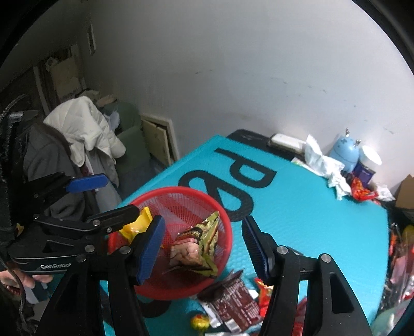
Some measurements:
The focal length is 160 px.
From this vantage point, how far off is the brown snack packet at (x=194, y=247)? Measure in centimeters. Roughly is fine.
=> 18 cm.
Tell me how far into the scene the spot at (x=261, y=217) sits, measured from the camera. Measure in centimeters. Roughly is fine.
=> 27 cm.
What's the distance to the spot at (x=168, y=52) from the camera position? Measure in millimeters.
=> Maybe 546 mm.
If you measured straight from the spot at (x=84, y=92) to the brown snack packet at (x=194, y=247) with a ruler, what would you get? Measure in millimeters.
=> That's roughly 2355 mm.
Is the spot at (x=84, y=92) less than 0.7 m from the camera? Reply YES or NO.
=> NO
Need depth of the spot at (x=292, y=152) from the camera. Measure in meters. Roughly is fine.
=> The camera is 0.40 m from the spot at (x=292, y=152).
